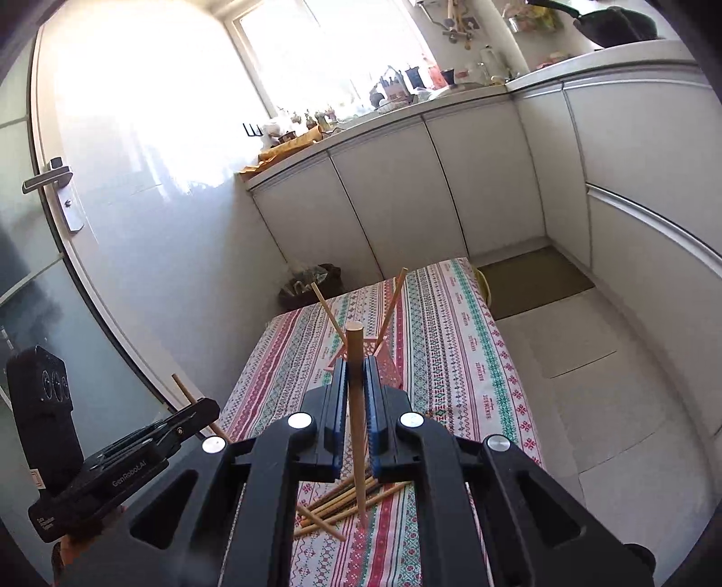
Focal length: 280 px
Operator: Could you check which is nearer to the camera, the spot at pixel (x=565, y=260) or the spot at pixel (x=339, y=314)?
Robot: spot at pixel (x=339, y=314)
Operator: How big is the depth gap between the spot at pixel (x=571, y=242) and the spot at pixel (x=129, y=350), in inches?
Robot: 16.6
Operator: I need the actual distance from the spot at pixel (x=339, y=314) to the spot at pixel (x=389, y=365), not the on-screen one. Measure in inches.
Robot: 12.3
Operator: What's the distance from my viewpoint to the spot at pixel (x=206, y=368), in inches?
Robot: 27.0
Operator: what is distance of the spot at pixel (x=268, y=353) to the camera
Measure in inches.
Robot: 27.3
